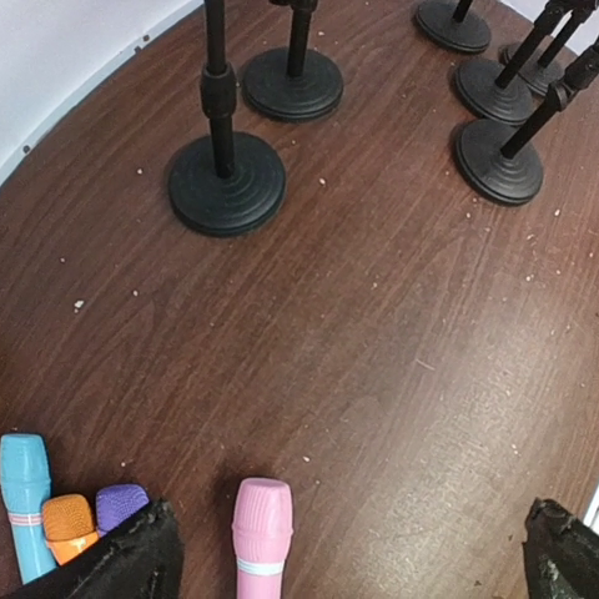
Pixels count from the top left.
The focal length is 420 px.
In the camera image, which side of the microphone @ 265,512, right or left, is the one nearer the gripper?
right
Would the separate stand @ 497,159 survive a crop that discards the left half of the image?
yes
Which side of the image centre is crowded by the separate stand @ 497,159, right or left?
right
